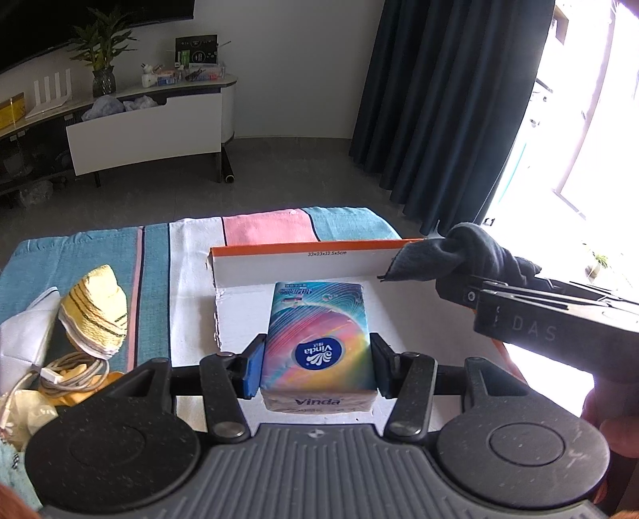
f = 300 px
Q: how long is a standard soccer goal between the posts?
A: 7.32 m
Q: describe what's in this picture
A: Two black grippers work over a table with a striped cloth, one at a tissue pack in an open box and the other holding a dark piece of fabric, with a curtain and a TV cabinet behind.
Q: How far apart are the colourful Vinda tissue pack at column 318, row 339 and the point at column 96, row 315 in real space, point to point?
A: 16.0 cm
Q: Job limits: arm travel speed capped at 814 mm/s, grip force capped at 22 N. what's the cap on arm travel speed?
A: Arm travel speed is capped at 814 mm/s.
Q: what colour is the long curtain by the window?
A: The curtain is dark blue-grey.
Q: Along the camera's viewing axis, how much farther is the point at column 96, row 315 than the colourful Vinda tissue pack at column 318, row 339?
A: 3.9 cm
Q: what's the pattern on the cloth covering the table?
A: Wide coloured stripes
